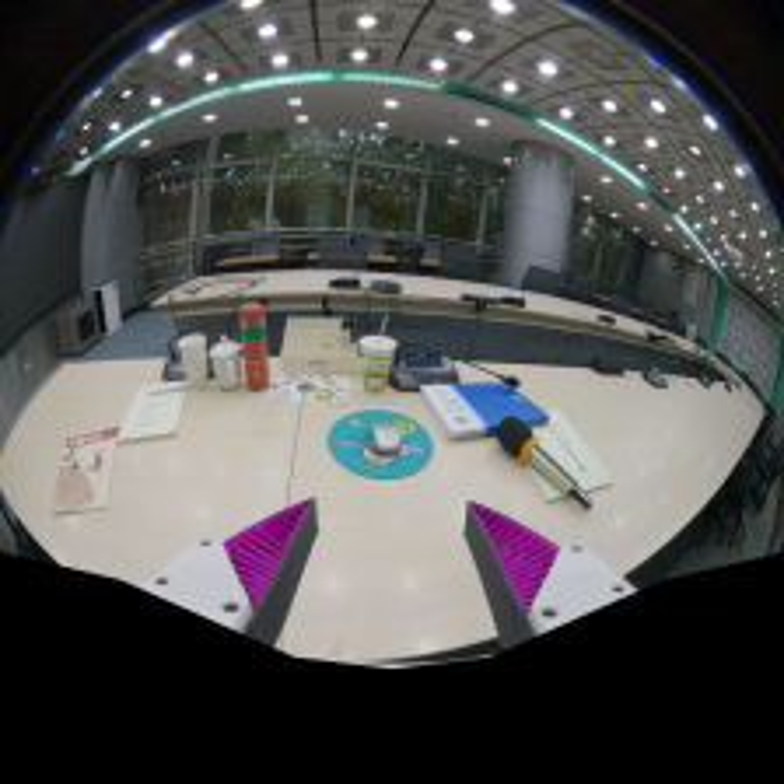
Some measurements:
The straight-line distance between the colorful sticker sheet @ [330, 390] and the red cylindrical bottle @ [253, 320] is 0.270 metres.
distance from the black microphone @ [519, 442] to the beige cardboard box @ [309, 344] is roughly 0.630 metres
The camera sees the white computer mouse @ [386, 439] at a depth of 0.596 metres.
